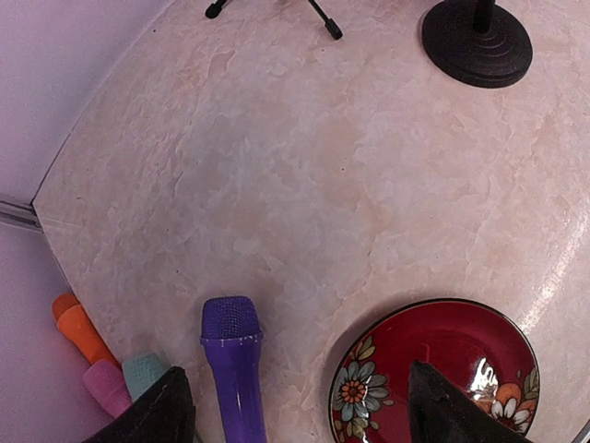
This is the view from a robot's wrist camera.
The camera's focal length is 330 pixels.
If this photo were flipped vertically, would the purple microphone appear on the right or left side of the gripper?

Left.

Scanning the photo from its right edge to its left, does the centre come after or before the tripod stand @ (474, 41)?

After.

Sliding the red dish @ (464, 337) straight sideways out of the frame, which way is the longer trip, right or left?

Left.

